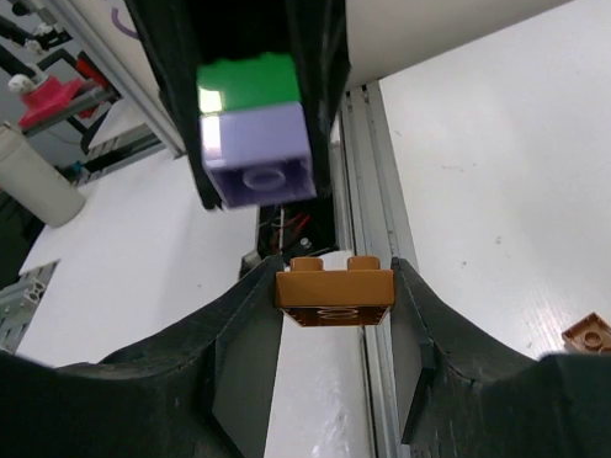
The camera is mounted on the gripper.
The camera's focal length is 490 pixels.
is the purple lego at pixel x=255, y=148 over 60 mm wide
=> Nope.
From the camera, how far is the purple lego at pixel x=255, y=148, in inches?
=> 5.8 in.
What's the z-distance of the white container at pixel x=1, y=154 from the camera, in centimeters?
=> 75.6 cm.
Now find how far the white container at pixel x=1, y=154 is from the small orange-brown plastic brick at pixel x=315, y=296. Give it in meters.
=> 0.838 m.
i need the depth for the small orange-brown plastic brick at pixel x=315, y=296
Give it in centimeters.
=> 13.2 cm.
